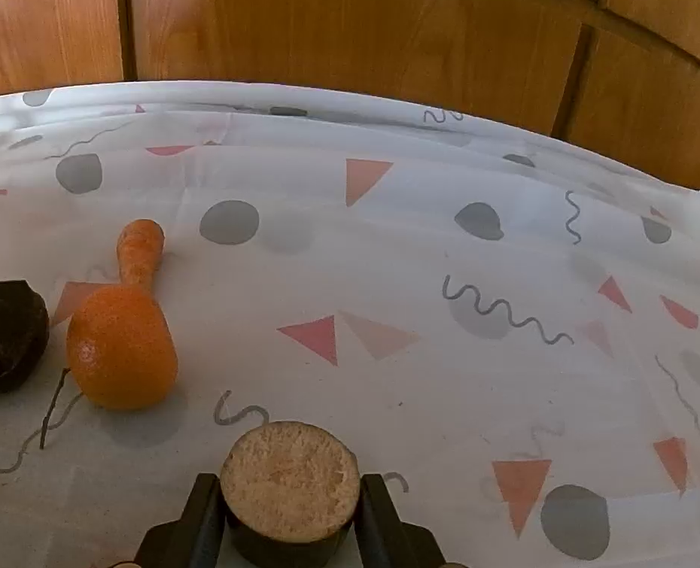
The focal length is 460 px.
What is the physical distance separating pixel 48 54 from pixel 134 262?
0.314m

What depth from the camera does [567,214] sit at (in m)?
0.266

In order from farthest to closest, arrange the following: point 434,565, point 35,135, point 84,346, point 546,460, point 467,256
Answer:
point 35,135
point 467,256
point 546,460
point 84,346
point 434,565

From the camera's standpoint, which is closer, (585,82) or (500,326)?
(500,326)

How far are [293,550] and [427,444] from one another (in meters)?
0.069

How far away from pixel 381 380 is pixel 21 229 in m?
0.200

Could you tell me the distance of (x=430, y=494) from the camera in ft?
0.432

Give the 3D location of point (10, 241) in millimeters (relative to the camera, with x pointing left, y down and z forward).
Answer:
(174, -30, 194)

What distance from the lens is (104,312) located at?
0.412ft

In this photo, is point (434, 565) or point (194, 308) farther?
point (194, 308)

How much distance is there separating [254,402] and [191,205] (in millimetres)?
131

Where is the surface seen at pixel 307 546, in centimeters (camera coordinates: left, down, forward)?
(0.8, 5.7, 8.9)

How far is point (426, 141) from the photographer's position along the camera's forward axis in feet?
1.119

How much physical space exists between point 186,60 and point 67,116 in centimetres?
11.2

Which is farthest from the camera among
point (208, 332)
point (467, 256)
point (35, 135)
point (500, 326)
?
point (35, 135)

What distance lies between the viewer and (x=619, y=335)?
21.6 centimetres

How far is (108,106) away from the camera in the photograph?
0.337 m

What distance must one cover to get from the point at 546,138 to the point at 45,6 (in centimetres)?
46.2

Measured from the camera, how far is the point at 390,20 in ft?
1.113

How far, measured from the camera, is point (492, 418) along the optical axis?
160 mm

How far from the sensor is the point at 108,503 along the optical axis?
4.30 inches

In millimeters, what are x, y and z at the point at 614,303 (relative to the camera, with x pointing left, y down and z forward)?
(-153, 5, 237)

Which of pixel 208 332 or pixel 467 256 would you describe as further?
pixel 467 256
